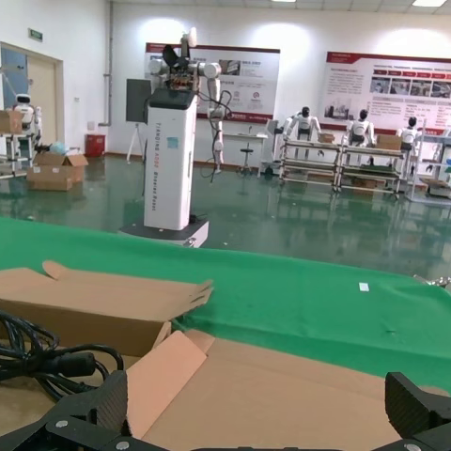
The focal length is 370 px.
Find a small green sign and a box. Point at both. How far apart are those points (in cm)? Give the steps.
Small green sign: pixel (35, 35), depth ≈ 561.1 cm
Box: pixel (2, 121), depth ≈ 468.0 cm
Offset in the image plane ≈ 160.8 cm
Depth offset = 561.1 - 468.0 = 93.1 cm
Distance = sqrt(offset in the image plane^2 + depth offset^2) = sqrt(160.8^2 + 93.1^2) = 185.8 cm
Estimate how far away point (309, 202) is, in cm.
508.1
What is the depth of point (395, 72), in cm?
598.8
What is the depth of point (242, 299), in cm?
62.1
